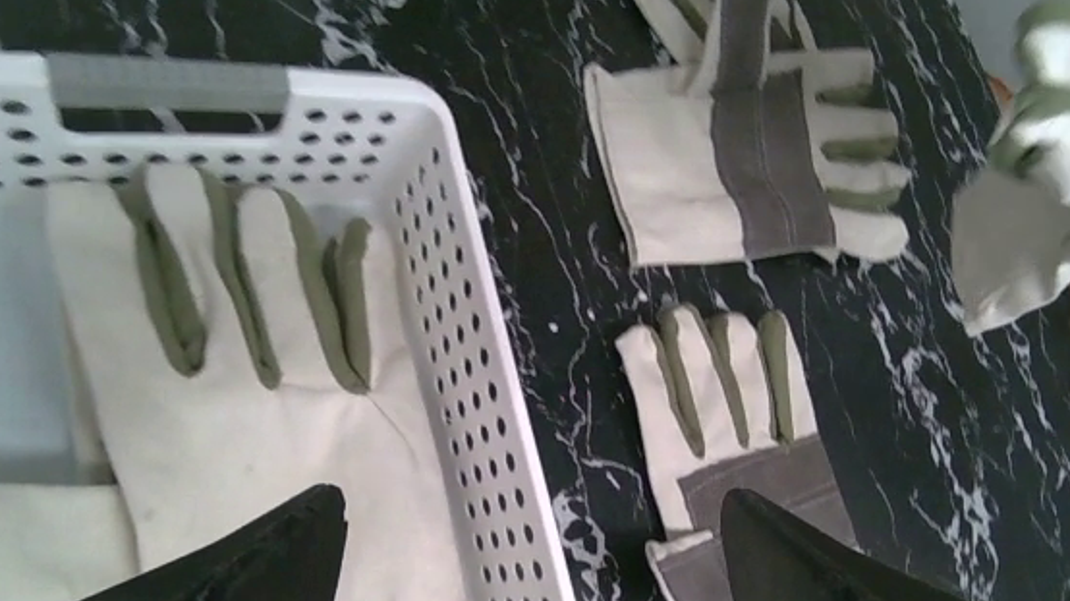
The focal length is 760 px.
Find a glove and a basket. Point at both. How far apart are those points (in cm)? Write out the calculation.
Glove: pixel (248, 362), depth ≈ 31.1 cm
Basket: pixel (360, 142), depth ≈ 32.8 cm
Offset across the image ≈ 10.5 cm
Depth offset = 32.8 - 31.1 = 1.7 cm
Distance = √(offset across the image² + depth offset²) = √(10.5² + 1.7²) = 10.6 cm
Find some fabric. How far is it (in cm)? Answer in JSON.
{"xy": [740, 155], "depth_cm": 50.2}
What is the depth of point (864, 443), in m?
0.507
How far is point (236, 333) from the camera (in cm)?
31.0
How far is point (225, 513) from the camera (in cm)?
29.9
